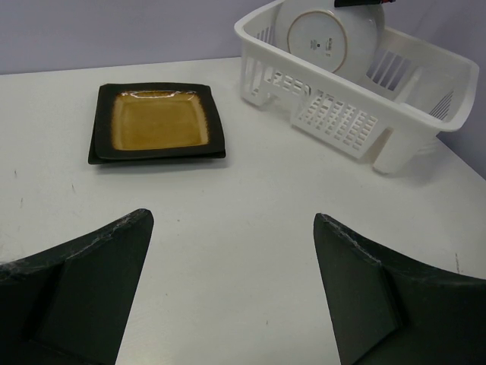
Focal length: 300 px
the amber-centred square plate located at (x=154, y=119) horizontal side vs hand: Left
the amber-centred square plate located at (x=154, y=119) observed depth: 20.4 inches
